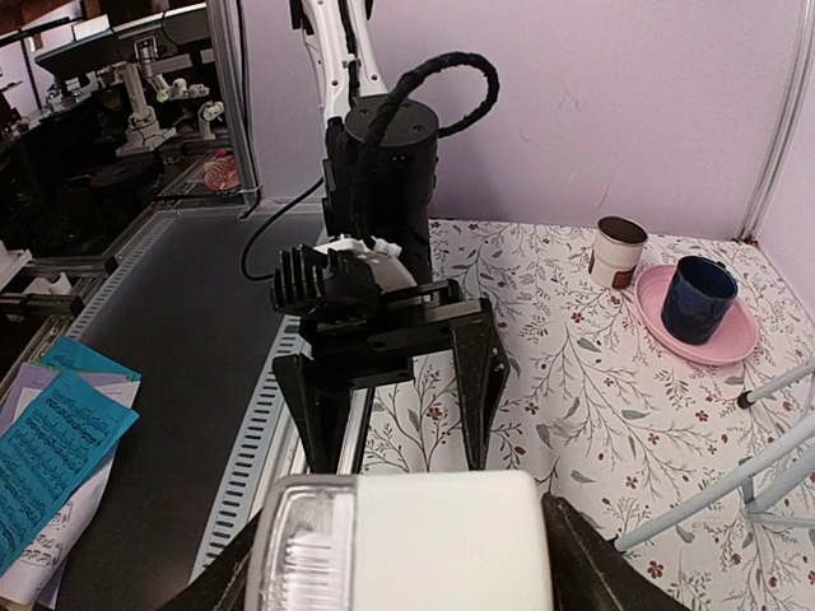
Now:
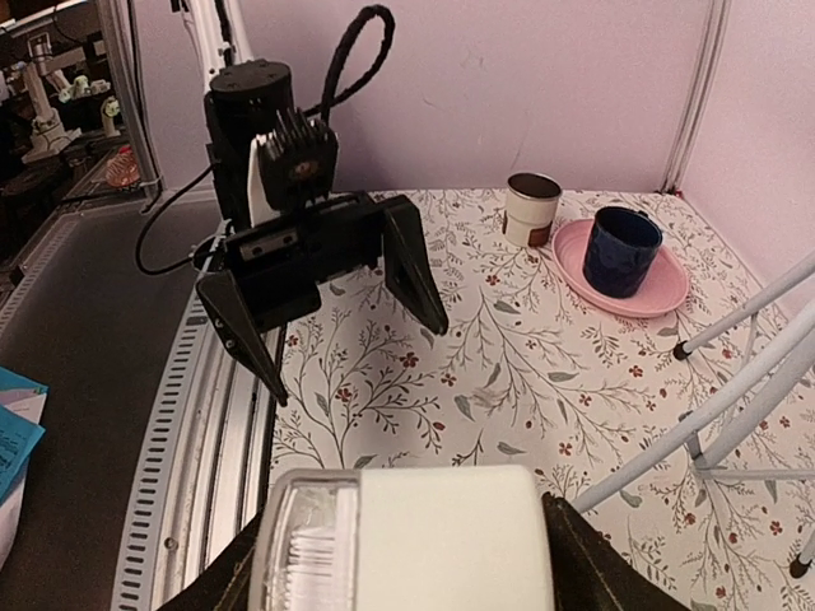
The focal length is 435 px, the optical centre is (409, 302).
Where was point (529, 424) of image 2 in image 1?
[601, 456]
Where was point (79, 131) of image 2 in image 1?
[174, 131]
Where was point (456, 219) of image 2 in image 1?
[545, 255]
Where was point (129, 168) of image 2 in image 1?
[227, 173]
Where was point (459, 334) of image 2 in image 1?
[544, 366]
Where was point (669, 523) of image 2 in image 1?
[716, 561]
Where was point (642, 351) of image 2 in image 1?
[709, 398]
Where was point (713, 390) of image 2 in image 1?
[771, 440]
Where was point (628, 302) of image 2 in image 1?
[700, 349]
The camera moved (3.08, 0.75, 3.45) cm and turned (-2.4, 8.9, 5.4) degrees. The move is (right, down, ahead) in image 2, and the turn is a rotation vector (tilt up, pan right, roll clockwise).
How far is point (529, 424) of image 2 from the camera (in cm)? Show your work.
Same point in image 1: (601, 456)
Lens distortion: too large to triangulate
Depth: about 38.6 cm
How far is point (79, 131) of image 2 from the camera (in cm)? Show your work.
Same point in image 1: (174, 131)
Lens distortion: too large to triangulate
Depth: about 97.3 cm
